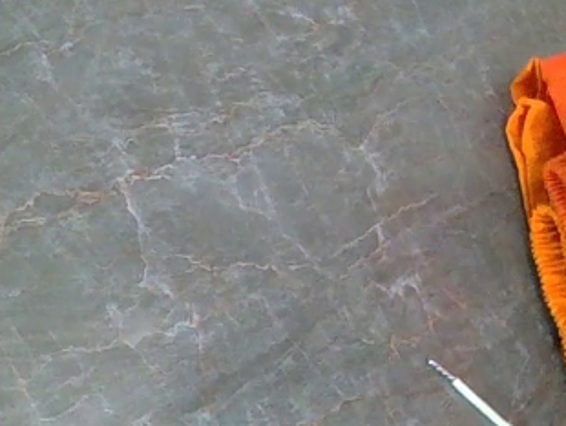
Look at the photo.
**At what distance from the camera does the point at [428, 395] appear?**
About 13.4 inches.

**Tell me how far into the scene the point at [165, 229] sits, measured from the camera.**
About 11.2 inches.

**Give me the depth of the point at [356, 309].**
About 13.1 inches.

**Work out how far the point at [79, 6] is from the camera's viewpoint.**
About 11.8 inches.

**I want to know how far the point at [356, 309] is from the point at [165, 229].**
About 4.0 inches.

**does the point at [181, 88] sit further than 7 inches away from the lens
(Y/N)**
Y.

